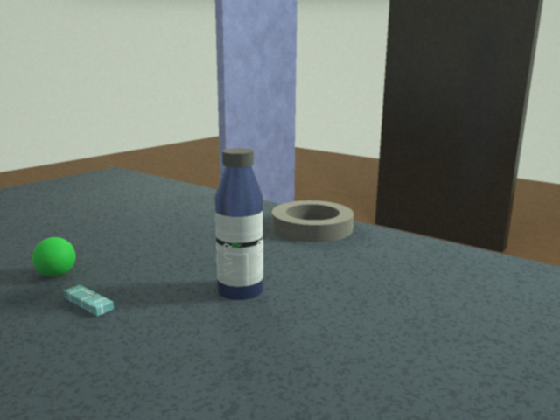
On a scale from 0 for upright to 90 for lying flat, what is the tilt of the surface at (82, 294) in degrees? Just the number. 88
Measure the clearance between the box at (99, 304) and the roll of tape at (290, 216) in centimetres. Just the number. 26.0
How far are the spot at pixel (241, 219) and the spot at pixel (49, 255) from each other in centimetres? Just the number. 21.5
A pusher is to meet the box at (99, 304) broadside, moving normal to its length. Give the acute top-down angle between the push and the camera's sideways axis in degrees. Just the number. 51
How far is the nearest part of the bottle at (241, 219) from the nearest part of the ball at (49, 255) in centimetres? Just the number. 16.3
